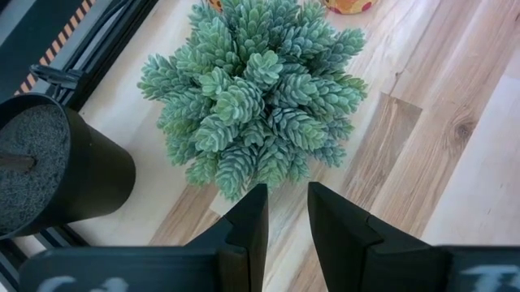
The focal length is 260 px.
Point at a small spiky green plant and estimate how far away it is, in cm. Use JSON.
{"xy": [257, 92], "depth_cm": 14.2}
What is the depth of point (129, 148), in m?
0.307
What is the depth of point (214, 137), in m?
0.138
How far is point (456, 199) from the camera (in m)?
0.218
